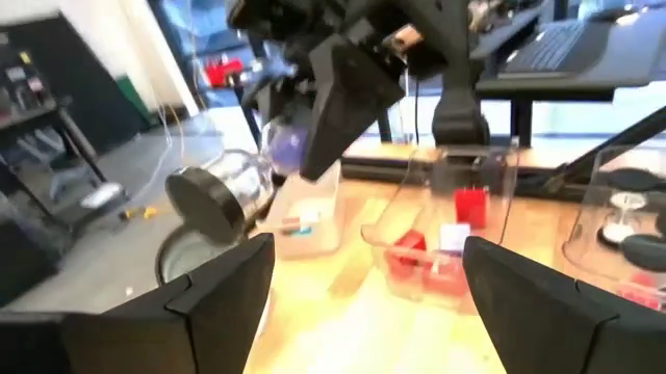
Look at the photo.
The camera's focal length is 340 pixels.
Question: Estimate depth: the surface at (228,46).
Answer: About 4.33 meters

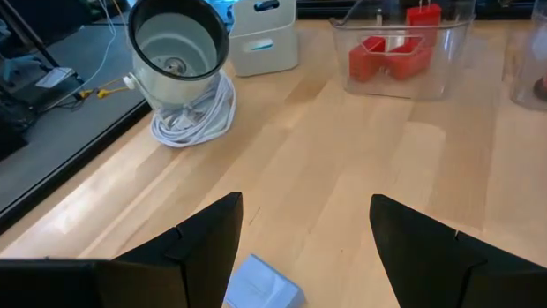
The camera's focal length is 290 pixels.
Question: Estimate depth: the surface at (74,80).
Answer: About 2.92 meters

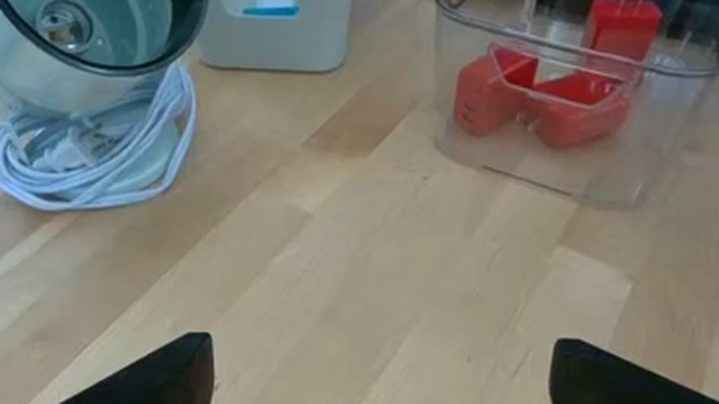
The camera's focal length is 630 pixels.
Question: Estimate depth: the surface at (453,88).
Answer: About 0.42 meters

